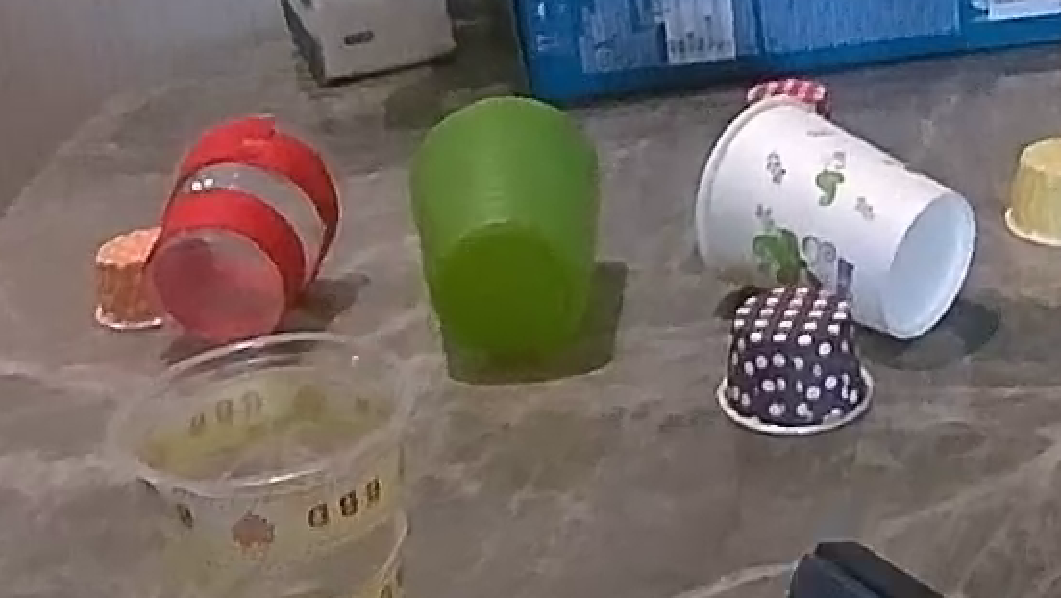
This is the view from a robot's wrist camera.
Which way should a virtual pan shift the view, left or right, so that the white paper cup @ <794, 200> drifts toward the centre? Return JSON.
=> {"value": "right"}
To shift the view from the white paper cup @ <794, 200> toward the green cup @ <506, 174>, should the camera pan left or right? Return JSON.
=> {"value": "left"}
